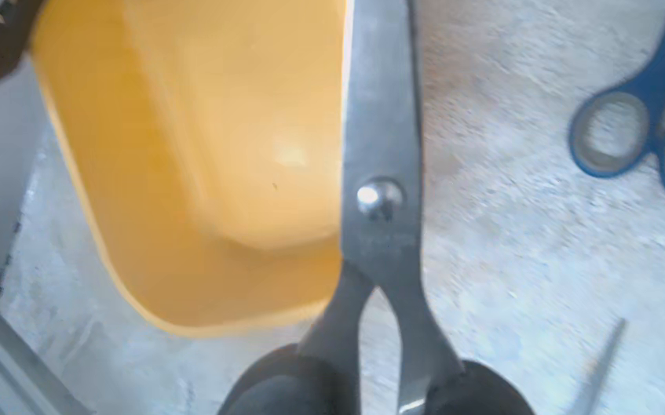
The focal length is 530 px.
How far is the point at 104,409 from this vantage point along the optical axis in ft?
1.356

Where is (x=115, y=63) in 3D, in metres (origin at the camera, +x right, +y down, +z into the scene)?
(-0.121, -0.077, 0.306)

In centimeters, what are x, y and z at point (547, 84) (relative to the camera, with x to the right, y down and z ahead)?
(9.8, -5.2, 22.8)

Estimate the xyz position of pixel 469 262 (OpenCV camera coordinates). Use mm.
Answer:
(67, 24, 250)

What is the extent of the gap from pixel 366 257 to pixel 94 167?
233 millimetres

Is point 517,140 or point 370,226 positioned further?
point 517,140

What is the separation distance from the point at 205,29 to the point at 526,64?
176 mm

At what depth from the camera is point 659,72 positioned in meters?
0.199

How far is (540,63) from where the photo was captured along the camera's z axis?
9.04 inches

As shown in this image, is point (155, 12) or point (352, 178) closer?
point (352, 178)

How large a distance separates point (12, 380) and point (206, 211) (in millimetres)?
281

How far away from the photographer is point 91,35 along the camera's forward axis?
0.979 ft

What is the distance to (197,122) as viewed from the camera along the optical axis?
31.3 cm

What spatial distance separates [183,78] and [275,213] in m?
0.092

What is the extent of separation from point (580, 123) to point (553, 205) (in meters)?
0.036

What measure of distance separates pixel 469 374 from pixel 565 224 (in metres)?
0.152

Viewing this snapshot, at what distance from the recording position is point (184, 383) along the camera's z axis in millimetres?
365

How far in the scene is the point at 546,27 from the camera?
0.228 metres

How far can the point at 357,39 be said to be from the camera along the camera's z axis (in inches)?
3.35

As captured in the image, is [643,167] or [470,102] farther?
[470,102]

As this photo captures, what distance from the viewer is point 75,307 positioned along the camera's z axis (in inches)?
17.26

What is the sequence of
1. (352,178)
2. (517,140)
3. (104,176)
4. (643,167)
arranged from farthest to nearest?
(104,176) → (517,140) → (643,167) → (352,178)

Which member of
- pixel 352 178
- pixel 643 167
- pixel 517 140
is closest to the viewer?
pixel 352 178
